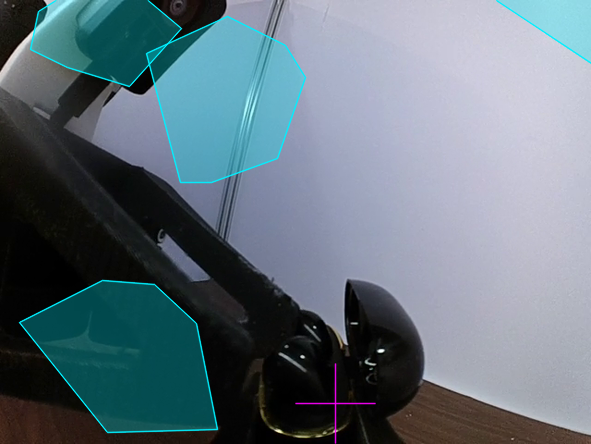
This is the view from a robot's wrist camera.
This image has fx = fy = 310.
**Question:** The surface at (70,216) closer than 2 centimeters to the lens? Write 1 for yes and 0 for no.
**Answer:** 0

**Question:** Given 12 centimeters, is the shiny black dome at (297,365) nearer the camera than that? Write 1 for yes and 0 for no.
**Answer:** 1

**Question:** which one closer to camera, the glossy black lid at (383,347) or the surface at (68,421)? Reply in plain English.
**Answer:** the glossy black lid at (383,347)

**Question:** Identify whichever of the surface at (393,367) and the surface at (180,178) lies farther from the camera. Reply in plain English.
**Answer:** The surface at (180,178) lies farther out.

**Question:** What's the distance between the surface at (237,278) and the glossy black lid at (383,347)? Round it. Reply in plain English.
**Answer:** Straight line: 4 centimeters.

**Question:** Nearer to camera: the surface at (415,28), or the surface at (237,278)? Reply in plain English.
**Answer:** Going with the surface at (237,278).

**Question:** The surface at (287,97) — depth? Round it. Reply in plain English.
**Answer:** Estimated at 84 centimeters.

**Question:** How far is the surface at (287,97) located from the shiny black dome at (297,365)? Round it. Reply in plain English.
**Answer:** approx 86 centimeters

